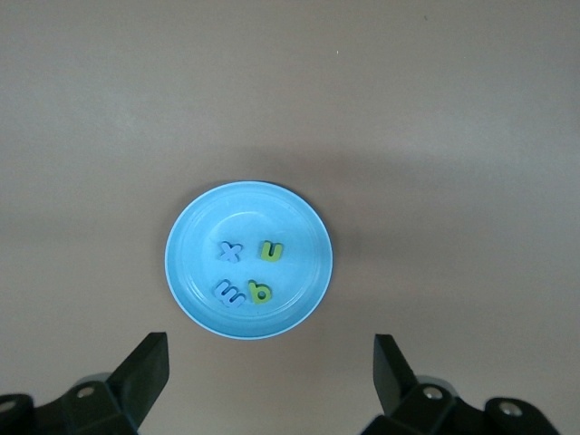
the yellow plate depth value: can't see any yellow plate
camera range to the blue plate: 43.3 centimeters
